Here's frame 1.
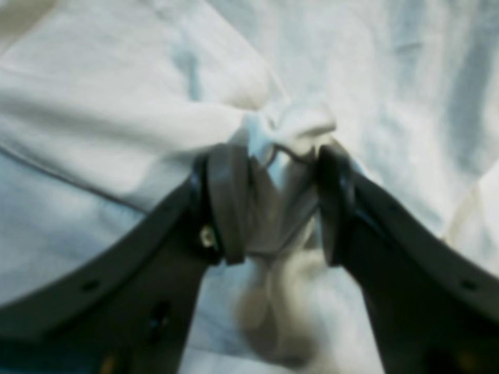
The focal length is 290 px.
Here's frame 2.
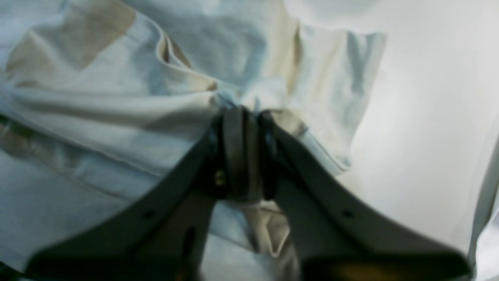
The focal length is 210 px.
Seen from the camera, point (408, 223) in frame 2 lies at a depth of 19.2 centimetres.
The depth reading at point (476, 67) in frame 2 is 18.0 centimetres.
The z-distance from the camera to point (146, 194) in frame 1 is 11.9 centimetres.
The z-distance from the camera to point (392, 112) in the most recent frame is 17.6 centimetres.
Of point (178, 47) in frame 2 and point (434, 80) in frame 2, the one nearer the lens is point (178, 47) in frame 2.
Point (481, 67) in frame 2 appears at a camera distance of 18.1 centimetres.
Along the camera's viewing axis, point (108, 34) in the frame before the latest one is 12.0 centimetres out.
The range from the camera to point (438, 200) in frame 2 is 19.3 centimetres.
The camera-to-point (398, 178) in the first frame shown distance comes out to 11.2 centimetres.
